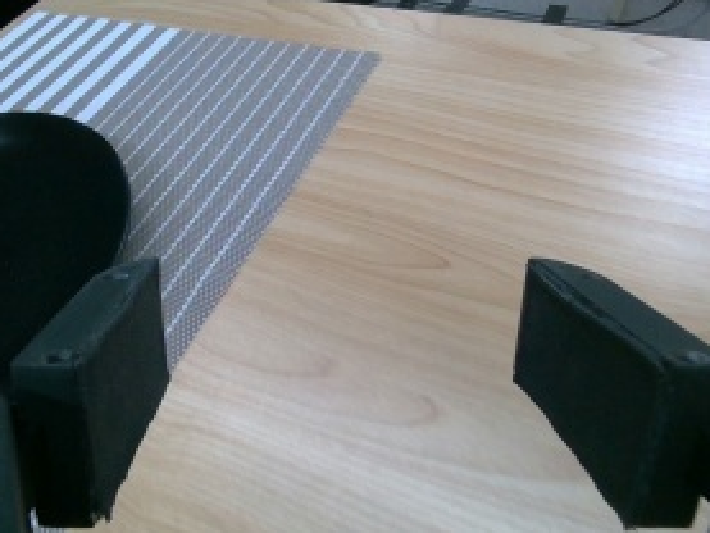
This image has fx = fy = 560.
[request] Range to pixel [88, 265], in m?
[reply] It's about 0.249 m away.
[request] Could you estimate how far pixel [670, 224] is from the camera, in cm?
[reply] Somewhere near 23.9 cm.
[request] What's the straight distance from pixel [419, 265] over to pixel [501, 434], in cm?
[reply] Close to 7.6 cm.
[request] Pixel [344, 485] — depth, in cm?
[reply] 18.8 cm or so.
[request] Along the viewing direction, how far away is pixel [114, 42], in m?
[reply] That's 0.379 m.
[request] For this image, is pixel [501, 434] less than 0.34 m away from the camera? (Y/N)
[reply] Y
